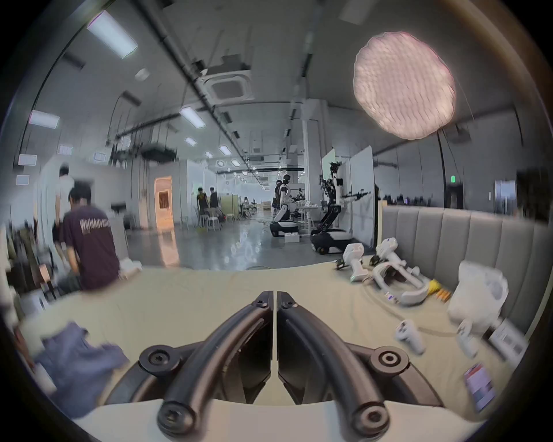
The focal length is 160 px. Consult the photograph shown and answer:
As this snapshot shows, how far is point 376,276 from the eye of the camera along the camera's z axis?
62.2 centimetres

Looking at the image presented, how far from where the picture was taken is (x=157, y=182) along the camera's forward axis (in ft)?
19.912

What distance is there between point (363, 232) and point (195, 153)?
24.215 feet

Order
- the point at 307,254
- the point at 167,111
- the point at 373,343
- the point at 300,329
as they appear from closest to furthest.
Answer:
the point at 300,329 < the point at 373,343 < the point at 307,254 < the point at 167,111

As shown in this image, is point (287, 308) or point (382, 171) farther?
point (382, 171)

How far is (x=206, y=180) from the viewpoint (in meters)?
6.659

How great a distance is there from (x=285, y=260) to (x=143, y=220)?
262.72 inches

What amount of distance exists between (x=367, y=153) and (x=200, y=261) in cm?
338.5

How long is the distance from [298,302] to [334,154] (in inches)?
139.58

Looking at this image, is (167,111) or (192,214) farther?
(192,214)

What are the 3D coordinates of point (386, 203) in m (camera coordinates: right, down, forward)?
(0.752, -0.126, 0.958)

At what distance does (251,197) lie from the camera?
6885mm

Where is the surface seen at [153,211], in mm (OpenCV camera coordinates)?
(-5455, -430, 5947)

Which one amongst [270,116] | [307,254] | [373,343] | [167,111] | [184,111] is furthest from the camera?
[270,116]

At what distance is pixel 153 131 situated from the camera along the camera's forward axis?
490.7 centimetres

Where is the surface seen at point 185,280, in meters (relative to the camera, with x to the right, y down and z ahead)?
(-0.509, 0.334, 0.786)

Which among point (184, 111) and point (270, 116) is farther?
point (270, 116)

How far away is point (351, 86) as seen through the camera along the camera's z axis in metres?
3.753

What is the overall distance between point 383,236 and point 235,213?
6.094 m

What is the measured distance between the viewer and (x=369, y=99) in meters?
0.925

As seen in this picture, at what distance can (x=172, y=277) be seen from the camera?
0.808 meters

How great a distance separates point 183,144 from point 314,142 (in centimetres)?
564.4

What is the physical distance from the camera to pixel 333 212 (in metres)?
2.580
